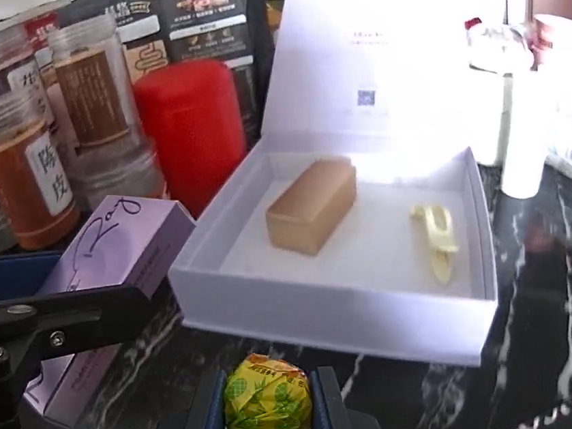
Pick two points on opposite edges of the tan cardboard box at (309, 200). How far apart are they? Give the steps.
Real span ≈ 5.7 cm
Opposite edges: (289, 185), (339, 223)
Span in the image = √((339 − 289)² + (223 − 185)²) = 63 px
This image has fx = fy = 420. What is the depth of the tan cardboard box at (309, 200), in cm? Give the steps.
Depth = focal length × real span / span in the image = 420 × 5.7 / 63 = 38.0 cm
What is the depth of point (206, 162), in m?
0.38
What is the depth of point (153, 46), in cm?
40.9
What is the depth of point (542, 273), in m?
0.30
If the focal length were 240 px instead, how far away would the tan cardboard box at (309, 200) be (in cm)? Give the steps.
Depth = focal length × real span / span in the image = 240 × 5.7 / 63 = 21.7 cm
